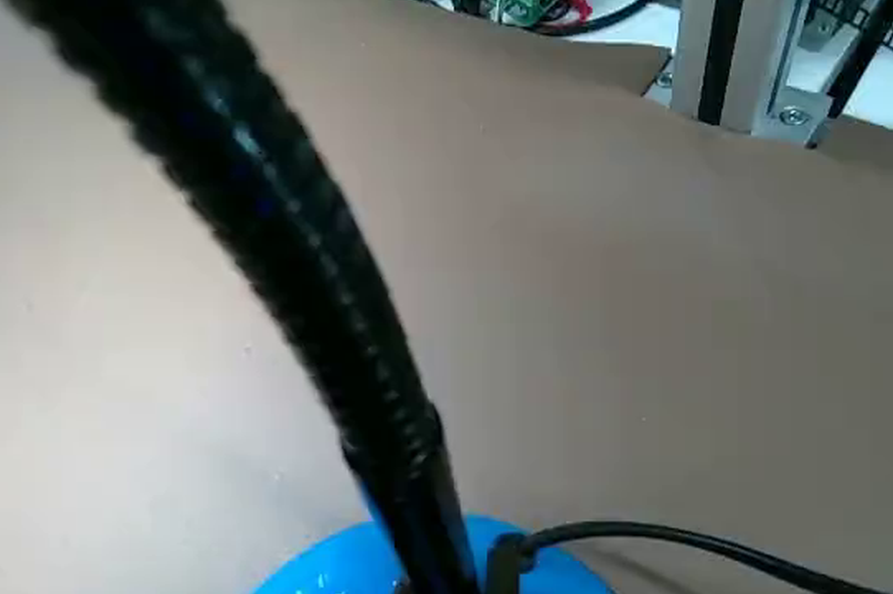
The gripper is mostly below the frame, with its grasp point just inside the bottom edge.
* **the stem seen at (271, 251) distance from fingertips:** 121 mm
